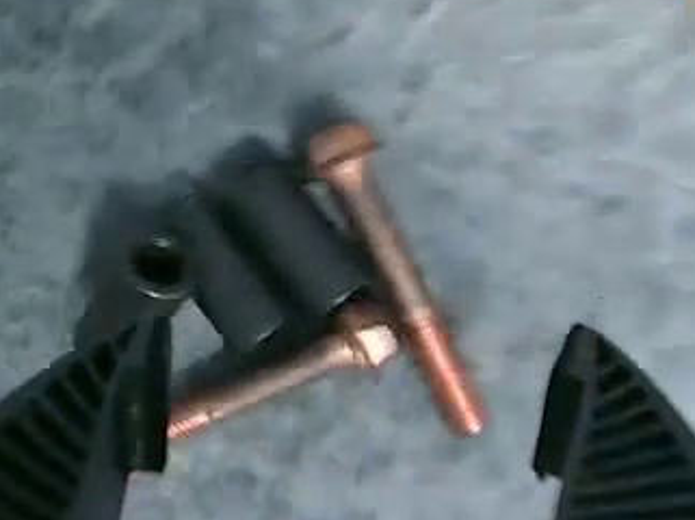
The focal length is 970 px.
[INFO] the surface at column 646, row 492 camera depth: 9.8 cm
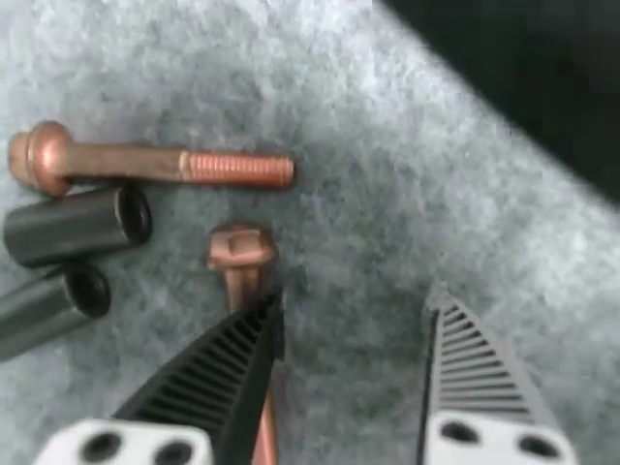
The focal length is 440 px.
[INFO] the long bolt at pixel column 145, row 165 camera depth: 11.3 cm
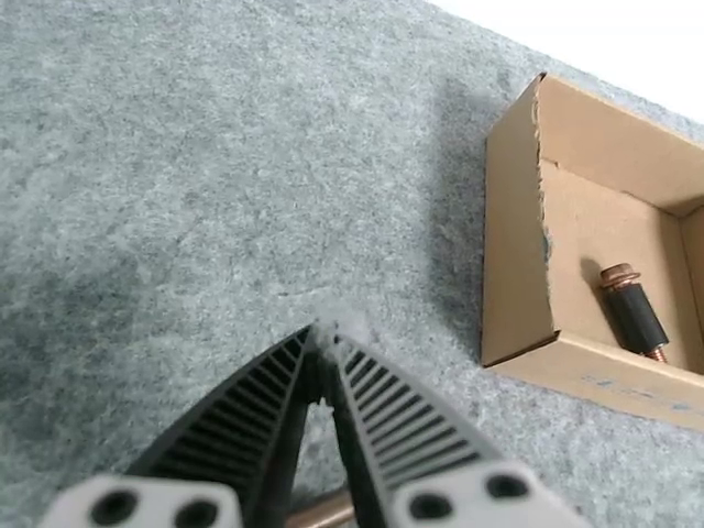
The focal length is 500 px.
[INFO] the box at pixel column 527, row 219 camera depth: 22.6 cm
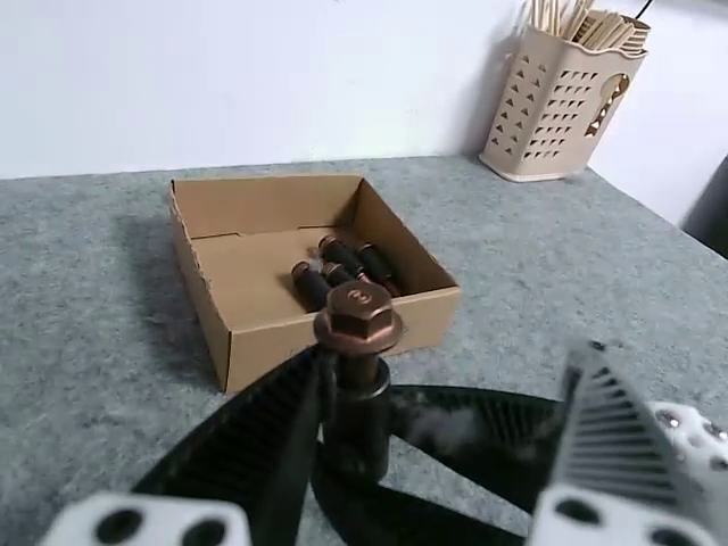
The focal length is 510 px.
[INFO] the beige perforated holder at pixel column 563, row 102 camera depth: 55.7 cm
